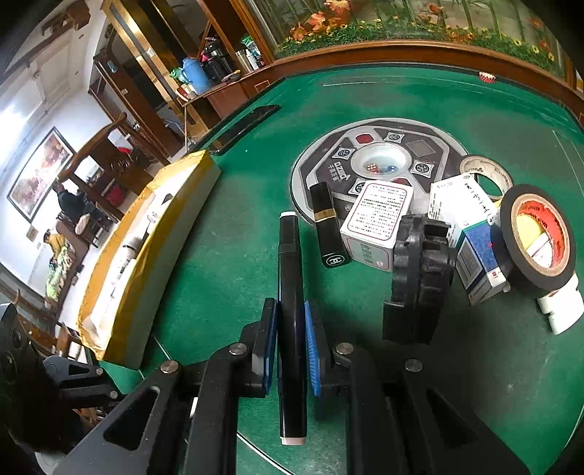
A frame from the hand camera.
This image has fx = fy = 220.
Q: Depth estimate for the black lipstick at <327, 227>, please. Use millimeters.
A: 160
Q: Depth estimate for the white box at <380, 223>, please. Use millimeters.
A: 124
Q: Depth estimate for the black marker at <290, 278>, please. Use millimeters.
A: 126
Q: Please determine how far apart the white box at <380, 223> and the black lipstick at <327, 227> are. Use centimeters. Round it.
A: 4
